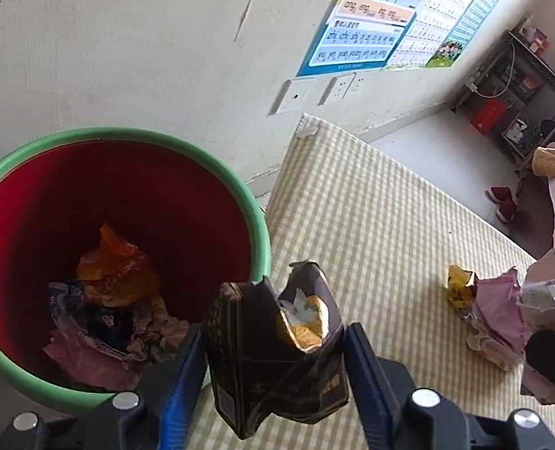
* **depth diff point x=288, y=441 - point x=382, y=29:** -19.9 inches.
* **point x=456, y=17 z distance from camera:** 37.8 inches.
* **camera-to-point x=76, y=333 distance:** 13.3 inches.
